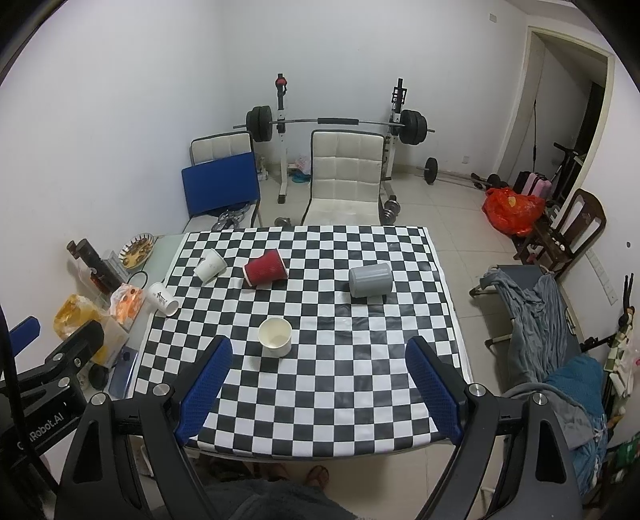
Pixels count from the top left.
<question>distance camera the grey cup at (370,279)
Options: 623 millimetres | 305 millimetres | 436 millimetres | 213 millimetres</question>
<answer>623 millimetres</answer>
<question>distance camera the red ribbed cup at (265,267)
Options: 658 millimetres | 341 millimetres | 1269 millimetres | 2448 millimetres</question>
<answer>658 millimetres</answer>
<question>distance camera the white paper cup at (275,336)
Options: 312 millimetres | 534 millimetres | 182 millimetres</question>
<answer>534 millimetres</answer>
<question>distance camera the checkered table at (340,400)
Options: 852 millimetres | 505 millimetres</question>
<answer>505 millimetres</answer>
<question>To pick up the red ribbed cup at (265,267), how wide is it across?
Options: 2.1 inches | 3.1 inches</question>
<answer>3.1 inches</answer>
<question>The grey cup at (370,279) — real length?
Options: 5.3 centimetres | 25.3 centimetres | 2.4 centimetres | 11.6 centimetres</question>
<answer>11.6 centimetres</answer>
